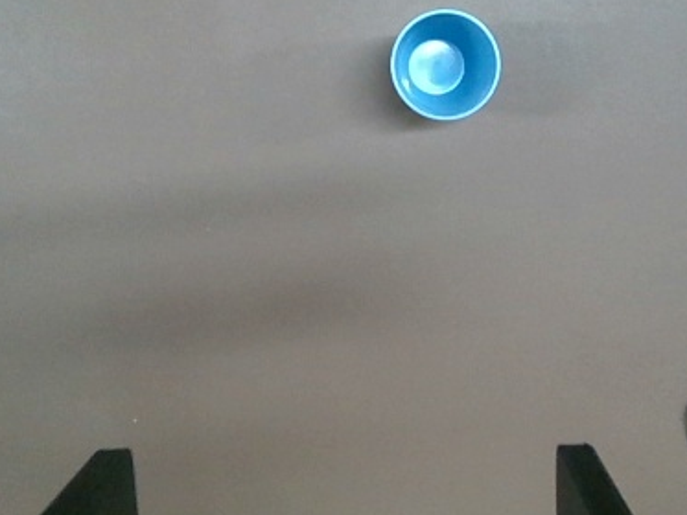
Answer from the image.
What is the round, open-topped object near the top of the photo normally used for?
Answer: It is normally used for holding drinks or other small contents.
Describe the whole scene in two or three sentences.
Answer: A blue cup with a pale rim sits near the top of a plain, grey-brown surface, seen from above. Two dark gripper fingers poke in at the bottom left and bottom right. The rest of the surface is mostly empty, with soft shadows across it.
Determine whether the surface at (69, 216) is positioned at a distance of less than 2 m from the camera.
Answer: yes
The cup near (444, 63): less than 0.3 m from camera?
Answer: no
What's the range from the camera to the surface at (402, 19)? Reply in plain English.
Answer: Depth: 0.592 m.
how far away is the surface at (317, 228) from the camera in this shot
Reply in plain English.
Answer: Its depth is about 0.644 m.
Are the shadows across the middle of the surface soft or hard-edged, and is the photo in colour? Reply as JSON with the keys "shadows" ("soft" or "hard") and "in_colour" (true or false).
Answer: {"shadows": "soft", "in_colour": true}
